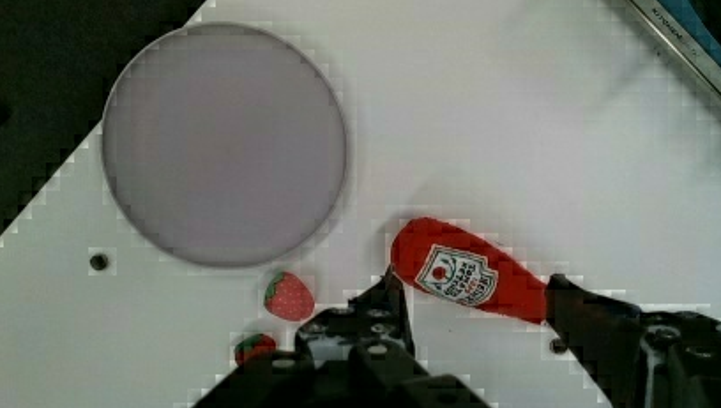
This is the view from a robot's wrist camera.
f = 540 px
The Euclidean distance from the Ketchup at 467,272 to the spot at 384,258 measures 0.082 m.
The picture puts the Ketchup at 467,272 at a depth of 0.521 m.
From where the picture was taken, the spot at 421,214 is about 0.533 m away.
